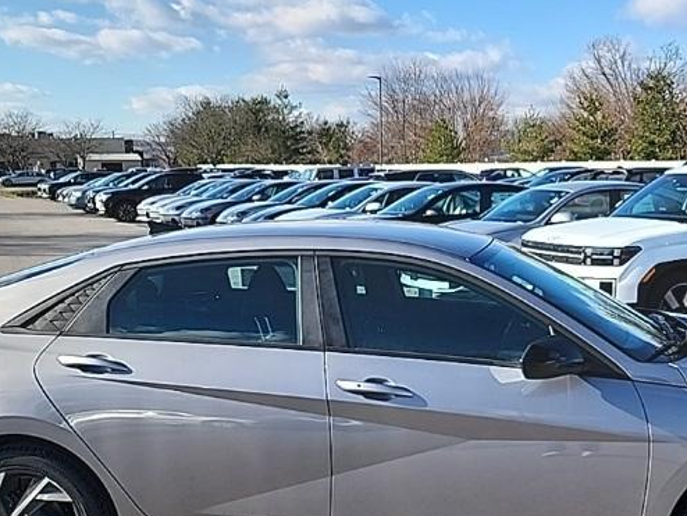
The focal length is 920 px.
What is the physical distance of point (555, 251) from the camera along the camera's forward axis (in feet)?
30.6

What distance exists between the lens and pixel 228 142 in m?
77.3

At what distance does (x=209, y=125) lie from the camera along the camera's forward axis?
255ft

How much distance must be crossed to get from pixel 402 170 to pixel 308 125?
4210 centimetres

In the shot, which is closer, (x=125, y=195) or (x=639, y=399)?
(x=639, y=399)

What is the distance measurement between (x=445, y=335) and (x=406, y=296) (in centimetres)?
22

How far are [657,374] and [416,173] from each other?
29.8 m

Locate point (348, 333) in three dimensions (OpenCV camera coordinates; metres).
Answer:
(0.02, 0.30, 3.66)

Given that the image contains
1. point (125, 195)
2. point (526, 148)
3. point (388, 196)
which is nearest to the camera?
point (388, 196)

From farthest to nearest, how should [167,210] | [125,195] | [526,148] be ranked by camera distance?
[526,148] → [125,195] → [167,210]

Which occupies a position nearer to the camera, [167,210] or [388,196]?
[388,196]

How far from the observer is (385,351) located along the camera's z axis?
11.8ft

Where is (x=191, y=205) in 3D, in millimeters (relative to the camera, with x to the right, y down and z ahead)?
(-3987, -1379, 25417)

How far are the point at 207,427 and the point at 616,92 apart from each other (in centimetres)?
5930

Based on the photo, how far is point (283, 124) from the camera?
248 ft

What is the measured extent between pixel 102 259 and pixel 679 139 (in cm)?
4699

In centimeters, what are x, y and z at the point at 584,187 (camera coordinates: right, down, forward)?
(329, -97, 1236)

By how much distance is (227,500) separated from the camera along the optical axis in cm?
366

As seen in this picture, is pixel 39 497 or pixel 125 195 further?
pixel 125 195

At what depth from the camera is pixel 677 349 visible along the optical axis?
3695mm

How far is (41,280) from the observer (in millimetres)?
4068

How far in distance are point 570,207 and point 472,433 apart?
9.15m

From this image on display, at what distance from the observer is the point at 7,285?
4.16 m
